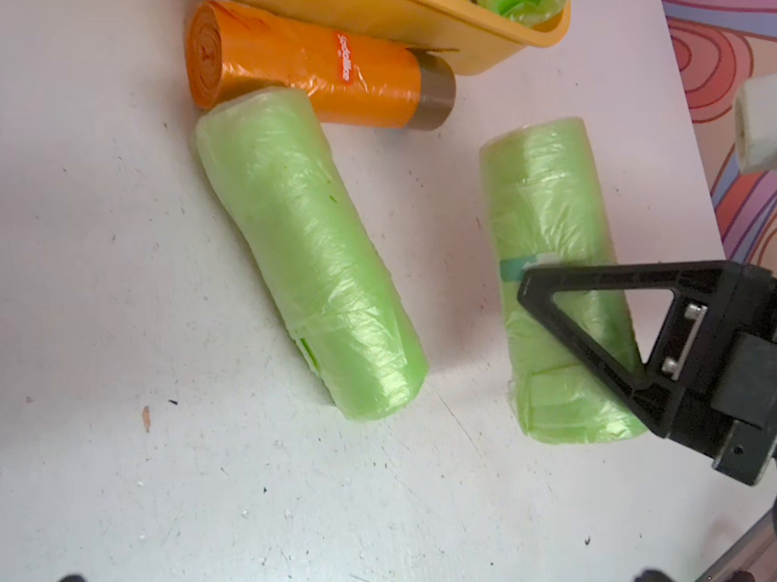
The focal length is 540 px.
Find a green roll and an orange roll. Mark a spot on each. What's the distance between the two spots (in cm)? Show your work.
Green roll: at (264, 148), depth ≈ 22.3 cm
Orange roll: at (371, 81), depth ≈ 27.9 cm
Offset in the image plane ≈ 6.6 cm
Depth offset = 27.9 - 22.3 = 5.6 cm
Total distance = sqrt(offset in the image plane^2 + depth offset^2) = sqrt(6.6^2 + 5.6^2) = 8.7 cm
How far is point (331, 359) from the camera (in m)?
0.246
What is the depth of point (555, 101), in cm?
46.0
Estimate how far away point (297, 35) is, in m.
0.251
